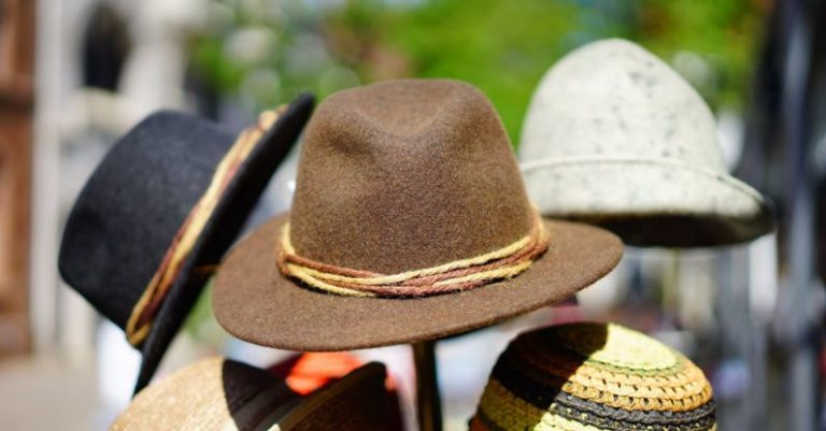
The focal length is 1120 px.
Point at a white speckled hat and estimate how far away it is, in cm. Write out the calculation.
Location: (634, 153)
Edge pixels: (539, 86), (756, 236)
Apparent span = sqrt((756 - 539)^2 + (236 - 86)^2) = 264 px
True span ≈ 21.3 cm
Distance from the camera = focal length * true span / apparent span = 1120 * 21.3 / 264 = 90.4 cm
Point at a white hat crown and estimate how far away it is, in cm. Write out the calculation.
Location: (617, 110)
Edge pixels: (531, 101), (714, 123)
Apparent span = sqrt((714 - 531)^2 + (123 - 101)^2) = 184 px
True span ≈ 14.9 cm
Distance from the camera = focal length * true span / apparent span = 1120 * 14.9 / 184 = 90.7 cm
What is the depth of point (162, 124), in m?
0.934
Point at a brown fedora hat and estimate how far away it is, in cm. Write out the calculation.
Location: (403, 228)
Edge pixels: (219, 273), (616, 238)
Apparent span = sqrt((616 - 219)^2 + (273 - 238)^2) = 399 px
True span ≈ 27.0 cm
Distance from the camera = focal length * true span / apparent span = 1120 * 27.0 / 399 = 75.8 cm
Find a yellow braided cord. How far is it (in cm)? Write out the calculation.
Location: (406, 276)
Edge pixels: (285, 274), (532, 261)
Apparent span = sqrt((532 - 285)^2 + (274 - 261)^2) = 247 px
True span ≈ 16.9 cm
Distance from the camera = focal length * true span / apparent span = 1120 * 16.9 / 247 = 76.6 cm
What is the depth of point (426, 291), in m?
0.744
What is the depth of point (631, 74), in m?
0.908
